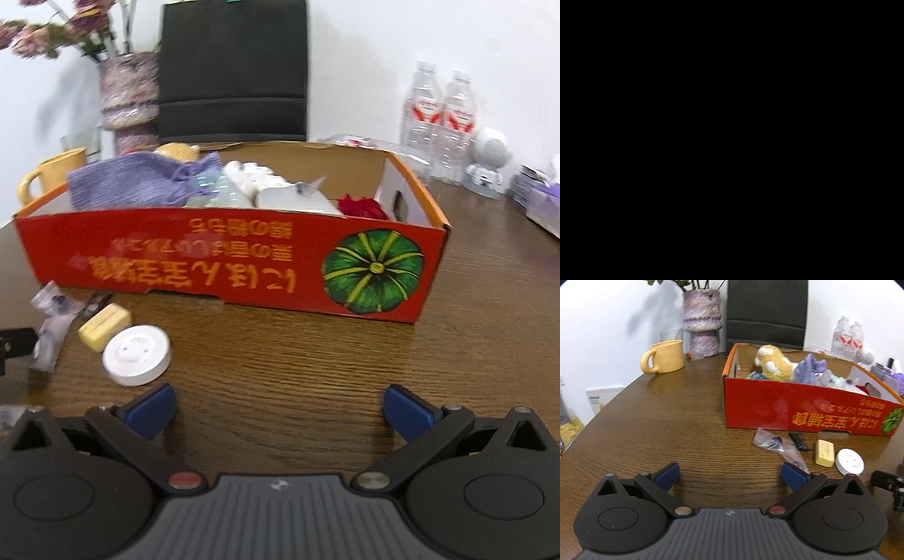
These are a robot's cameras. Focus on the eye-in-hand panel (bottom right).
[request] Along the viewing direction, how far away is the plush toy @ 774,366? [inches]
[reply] Estimated at 10.7 in.
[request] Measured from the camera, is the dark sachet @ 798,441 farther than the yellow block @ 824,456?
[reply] yes
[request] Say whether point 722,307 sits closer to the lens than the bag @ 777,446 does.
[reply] no
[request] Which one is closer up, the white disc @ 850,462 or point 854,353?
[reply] It's the white disc @ 850,462.
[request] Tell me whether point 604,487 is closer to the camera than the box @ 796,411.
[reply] yes
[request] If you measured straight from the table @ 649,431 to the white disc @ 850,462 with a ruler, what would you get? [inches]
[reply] Roughly 10.3 in.
